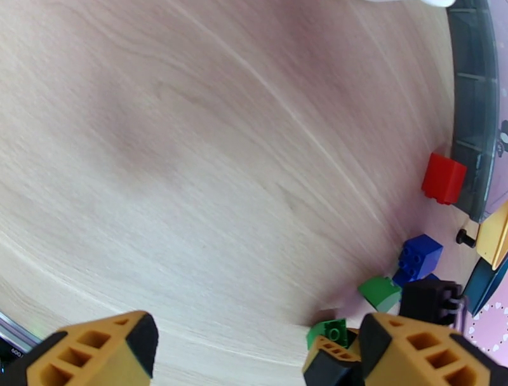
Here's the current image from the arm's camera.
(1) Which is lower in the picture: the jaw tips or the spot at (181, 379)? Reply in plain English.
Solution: The spot at (181, 379) is lower in the picture.
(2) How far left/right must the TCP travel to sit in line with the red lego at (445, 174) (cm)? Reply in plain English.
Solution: The left/right gap between the gripper fingers and the red lego at (445, 174) measures 17.3 centimetres right.
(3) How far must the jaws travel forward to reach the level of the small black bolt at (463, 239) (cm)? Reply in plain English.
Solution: Along the gripper's pointing direction, the small black bolt at (463, 239) lies ahead of the fingertips by 17.4 centimetres.
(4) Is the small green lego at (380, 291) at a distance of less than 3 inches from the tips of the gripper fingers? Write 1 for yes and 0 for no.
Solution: 0
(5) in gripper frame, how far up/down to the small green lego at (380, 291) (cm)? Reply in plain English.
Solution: In the end effector's frame, the vertical correction needed to align with the small green lego at (380, 291) is 10.3 centimetres down.
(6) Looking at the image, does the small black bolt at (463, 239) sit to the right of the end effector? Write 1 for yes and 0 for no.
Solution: 1
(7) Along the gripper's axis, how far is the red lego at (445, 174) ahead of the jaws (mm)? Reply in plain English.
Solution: The fingertips would draw even with the red lego at (445, 174) after a forward move of 127 millimetres.
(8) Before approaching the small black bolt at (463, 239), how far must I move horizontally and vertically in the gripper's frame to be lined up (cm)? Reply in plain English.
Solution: The alignment correction needed for the small black bolt at (463, 239) in gripper coordinates is 30.3 centimetres right and 10.4 centimetres down.
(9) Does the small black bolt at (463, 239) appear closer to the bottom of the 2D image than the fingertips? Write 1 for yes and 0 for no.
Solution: 0.
